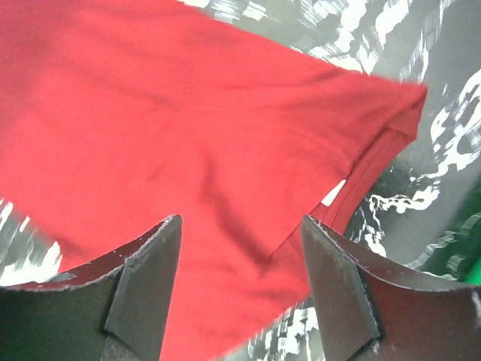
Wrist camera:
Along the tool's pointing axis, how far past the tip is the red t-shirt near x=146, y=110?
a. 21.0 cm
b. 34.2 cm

a. 21.0 cm

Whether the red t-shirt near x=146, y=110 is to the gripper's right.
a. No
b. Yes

a. No

